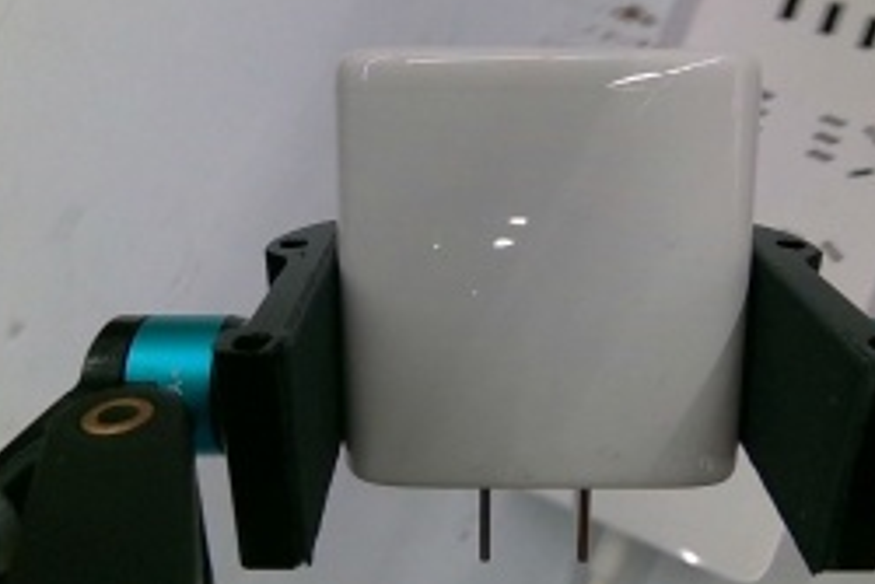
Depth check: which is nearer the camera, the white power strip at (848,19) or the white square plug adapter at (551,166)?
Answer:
the white square plug adapter
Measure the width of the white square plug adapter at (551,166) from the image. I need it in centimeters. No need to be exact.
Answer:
5 cm
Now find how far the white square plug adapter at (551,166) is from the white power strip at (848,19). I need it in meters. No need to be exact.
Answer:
0.22 m
